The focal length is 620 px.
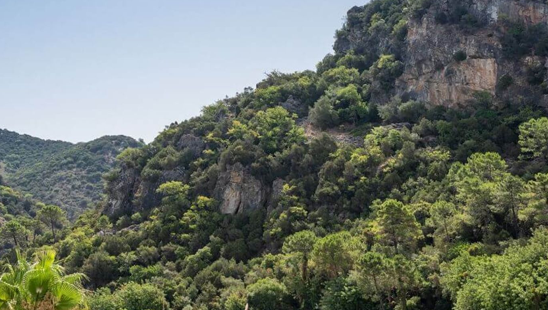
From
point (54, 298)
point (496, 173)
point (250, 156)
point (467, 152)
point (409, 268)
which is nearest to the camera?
point (54, 298)

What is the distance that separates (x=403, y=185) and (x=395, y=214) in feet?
47.5

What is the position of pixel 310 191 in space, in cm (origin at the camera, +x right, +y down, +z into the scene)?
(414, 414, 7129)

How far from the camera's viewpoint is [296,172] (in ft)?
248

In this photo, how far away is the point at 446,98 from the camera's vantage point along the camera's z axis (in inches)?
3143

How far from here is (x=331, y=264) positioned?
51080mm

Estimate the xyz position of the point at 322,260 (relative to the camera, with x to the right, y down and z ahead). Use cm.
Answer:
(393, 867, 5116)

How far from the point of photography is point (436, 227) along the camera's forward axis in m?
53.0

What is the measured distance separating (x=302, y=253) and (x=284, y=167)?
955 inches

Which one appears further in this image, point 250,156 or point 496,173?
point 250,156

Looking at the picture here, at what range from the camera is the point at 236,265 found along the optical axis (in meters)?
62.1

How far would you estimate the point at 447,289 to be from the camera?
139 feet

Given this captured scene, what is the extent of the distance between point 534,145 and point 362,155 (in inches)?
722

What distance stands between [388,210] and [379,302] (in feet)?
24.4

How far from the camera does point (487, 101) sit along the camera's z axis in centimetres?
7593

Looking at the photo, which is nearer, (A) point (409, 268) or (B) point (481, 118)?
(A) point (409, 268)

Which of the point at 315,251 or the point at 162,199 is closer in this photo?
the point at 315,251

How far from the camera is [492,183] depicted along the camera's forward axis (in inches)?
2007

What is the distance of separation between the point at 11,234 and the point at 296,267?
43.2 meters

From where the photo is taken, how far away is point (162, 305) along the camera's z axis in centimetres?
5209

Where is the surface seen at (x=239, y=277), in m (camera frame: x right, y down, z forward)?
(-3.28, 11.70, 59.32)

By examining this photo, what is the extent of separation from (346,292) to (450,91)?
41066mm

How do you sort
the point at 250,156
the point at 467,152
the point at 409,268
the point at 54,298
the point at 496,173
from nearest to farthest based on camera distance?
1. the point at 54,298
2. the point at 409,268
3. the point at 496,173
4. the point at 467,152
5. the point at 250,156
